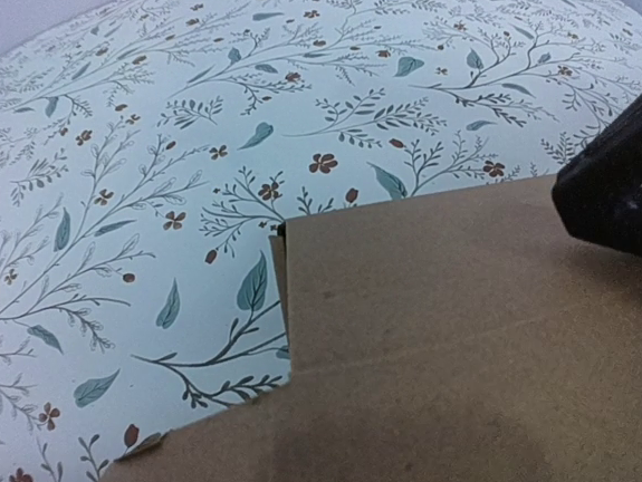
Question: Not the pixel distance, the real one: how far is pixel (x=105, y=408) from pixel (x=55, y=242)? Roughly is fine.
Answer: 0.12 m

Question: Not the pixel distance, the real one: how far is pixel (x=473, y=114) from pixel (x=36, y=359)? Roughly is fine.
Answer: 0.32 m

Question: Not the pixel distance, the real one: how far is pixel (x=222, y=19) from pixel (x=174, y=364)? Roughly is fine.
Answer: 0.33 m

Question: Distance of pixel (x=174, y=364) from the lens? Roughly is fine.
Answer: 0.17 m

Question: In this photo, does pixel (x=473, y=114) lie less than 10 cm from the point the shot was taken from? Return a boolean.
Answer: False

